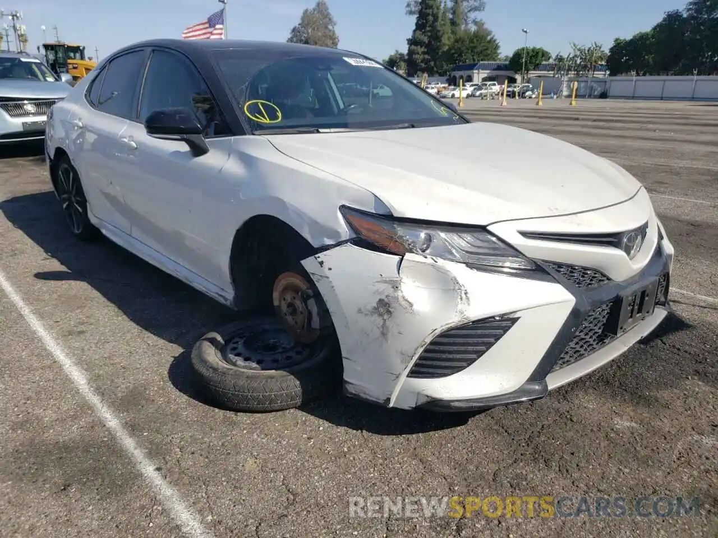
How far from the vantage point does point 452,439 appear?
259 cm

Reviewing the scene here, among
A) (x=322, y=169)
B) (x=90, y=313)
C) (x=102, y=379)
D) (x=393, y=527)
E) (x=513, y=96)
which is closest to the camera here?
(x=393, y=527)

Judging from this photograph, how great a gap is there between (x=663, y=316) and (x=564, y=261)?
0.94 m

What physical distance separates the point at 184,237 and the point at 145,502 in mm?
1630

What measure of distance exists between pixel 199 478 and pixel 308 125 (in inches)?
73.0

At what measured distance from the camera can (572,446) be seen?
252cm

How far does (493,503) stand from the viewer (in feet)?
7.24

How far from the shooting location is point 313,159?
269 centimetres

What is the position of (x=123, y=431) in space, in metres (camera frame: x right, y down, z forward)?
(-1.03, 0.71, 2.66)

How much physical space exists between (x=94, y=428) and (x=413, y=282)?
1.57 meters

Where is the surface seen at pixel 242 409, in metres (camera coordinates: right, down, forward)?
(-0.53, 0.64, 2.76)

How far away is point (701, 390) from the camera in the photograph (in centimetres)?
293

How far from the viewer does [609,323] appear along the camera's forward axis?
8.18 ft

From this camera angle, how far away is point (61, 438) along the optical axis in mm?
2609

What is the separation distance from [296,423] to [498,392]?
921 mm

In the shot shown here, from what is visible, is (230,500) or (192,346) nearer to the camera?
(230,500)

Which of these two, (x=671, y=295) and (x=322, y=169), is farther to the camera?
(x=671, y=295)

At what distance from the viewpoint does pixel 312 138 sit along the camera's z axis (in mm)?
3029

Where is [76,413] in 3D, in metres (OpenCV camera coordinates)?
(-1.29, 0.66, 2.80)

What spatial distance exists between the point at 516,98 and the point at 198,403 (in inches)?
2260

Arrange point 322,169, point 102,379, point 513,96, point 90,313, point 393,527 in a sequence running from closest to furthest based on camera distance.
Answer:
point 393,527, point 322,169, point 102,379, point 90,313, point 513,96

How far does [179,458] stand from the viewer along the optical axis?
2.47 m

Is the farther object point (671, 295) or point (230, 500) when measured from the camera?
point (671, 295)
